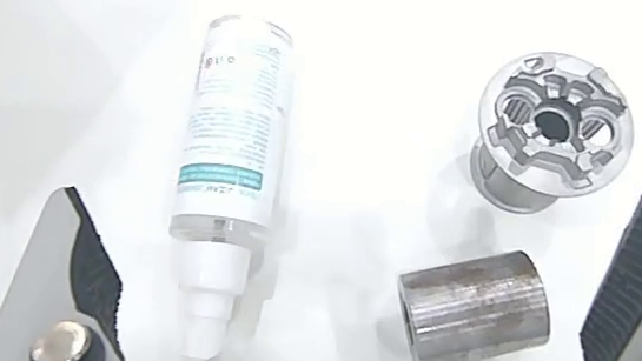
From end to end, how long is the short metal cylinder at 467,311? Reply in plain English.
Best guess, 0.052 m.
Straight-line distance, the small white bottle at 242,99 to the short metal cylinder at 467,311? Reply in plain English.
Straight line: 0.117 m.
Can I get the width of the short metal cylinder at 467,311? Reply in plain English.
I'd say 0.035 m.
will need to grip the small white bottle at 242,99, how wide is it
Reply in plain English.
Around 0.037 m, I'd say.
